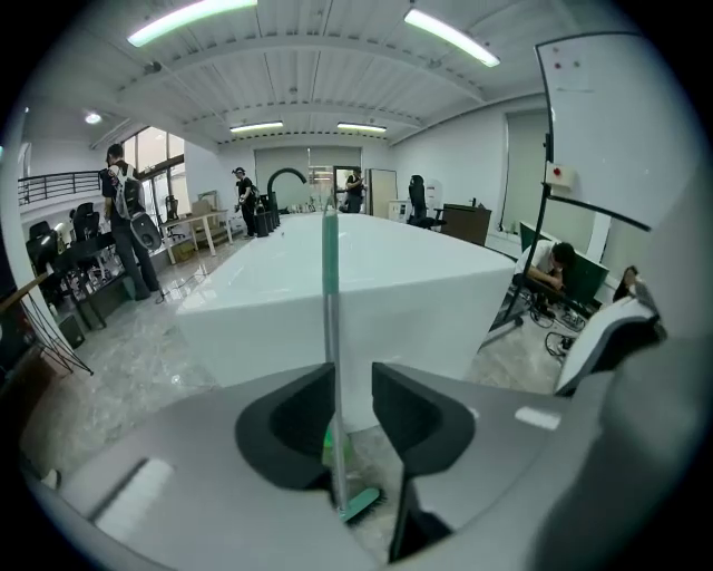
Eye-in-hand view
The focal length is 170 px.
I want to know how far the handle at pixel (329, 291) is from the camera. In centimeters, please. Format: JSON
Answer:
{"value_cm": 18.5}
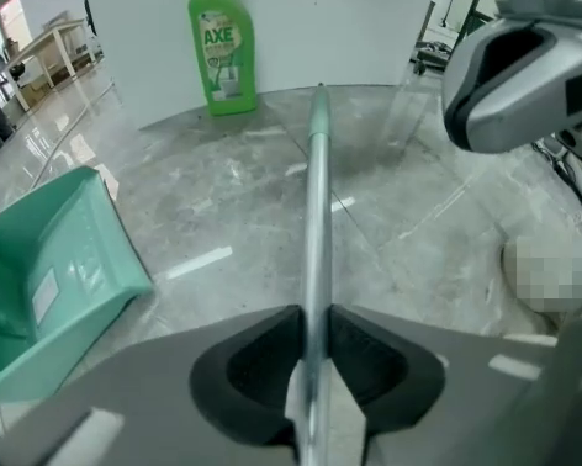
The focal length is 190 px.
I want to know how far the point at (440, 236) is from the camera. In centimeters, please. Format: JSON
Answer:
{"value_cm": 17.8}
